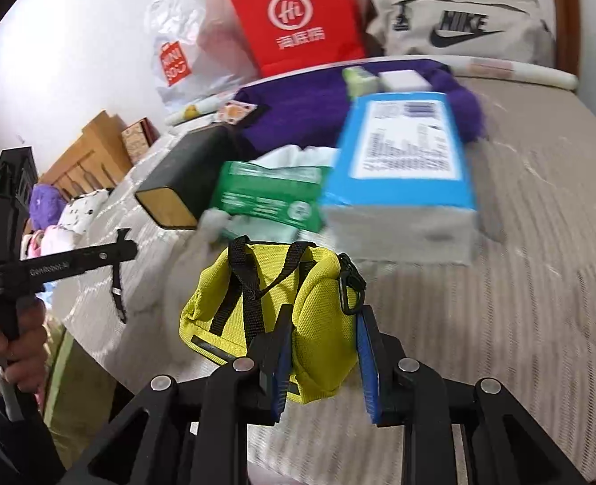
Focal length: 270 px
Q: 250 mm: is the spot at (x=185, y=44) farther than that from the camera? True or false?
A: true
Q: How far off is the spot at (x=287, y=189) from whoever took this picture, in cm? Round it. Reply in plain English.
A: The range from the camera to the spot at (x=287, y=189) is 23 cm.
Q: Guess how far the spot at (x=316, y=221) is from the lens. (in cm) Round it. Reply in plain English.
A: The estimated depth of the spot at (x=316, y=221) from the camera is 22 cm.
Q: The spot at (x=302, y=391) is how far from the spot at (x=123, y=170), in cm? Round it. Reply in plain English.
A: The real-world distance between the spot at (x=123, y=170) and the spot at (x=302, y=391) is approximately 113 cm.
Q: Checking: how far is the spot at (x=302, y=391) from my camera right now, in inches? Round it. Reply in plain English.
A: The spot at (x=302, y=391) lies at roughly 4 in from the camera.
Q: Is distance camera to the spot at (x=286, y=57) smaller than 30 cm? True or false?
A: false
